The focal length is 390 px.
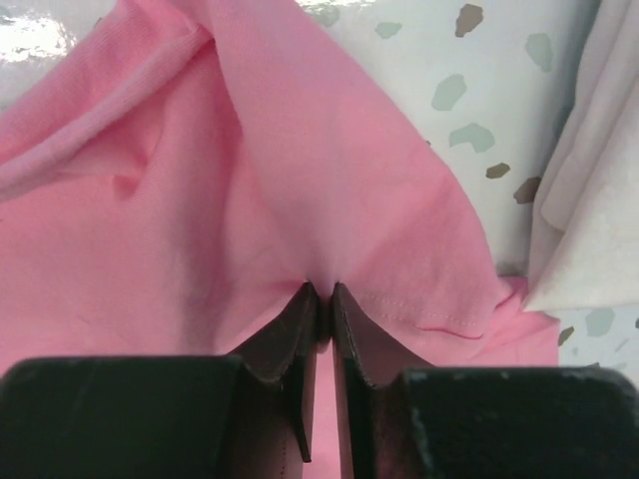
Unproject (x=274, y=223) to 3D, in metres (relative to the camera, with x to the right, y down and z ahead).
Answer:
(-0.019, -0.008, 0.142)

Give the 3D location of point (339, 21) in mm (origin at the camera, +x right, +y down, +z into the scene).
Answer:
(4, -71, 123)

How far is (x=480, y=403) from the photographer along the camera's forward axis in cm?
3.3

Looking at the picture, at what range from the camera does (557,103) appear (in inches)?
5.95

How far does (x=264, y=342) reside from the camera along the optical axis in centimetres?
8.8

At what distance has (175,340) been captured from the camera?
0.151m

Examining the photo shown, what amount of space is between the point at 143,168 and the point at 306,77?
0.197 feet

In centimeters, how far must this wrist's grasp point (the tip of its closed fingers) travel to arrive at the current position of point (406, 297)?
3.8

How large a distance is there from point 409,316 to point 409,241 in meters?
0.034

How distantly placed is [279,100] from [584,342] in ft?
0.700

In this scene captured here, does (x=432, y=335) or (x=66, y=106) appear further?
(x=432, y=335)

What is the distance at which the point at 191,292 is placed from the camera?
0.476ft

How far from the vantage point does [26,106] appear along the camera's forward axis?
109mm

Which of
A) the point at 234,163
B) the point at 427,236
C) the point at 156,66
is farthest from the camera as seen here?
the point at 427,236

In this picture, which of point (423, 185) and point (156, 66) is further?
point (423, 185)

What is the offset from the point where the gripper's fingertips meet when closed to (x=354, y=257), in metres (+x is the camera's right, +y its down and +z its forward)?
(0.012, -0.013, 0.004)

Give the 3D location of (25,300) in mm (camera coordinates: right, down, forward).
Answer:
(-107, 20, 138)

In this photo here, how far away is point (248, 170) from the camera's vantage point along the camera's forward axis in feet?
0.445

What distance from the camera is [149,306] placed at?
14.4 centimetres

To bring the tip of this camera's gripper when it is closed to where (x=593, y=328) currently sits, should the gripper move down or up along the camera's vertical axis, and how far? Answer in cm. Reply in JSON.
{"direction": "down", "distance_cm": 2.8}

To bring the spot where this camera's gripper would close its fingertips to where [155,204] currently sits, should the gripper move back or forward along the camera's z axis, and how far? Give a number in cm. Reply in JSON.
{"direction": "back", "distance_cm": 2.2}

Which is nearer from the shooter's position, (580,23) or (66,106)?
(66,106)

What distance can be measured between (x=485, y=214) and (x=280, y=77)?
103 millimetres

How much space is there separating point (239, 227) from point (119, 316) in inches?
2.22

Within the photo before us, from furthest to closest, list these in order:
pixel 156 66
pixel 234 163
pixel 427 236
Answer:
pixel 427 236, pixel 234 163, pixel 156 66

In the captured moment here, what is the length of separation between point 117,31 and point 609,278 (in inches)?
7.56

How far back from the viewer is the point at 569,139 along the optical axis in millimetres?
143
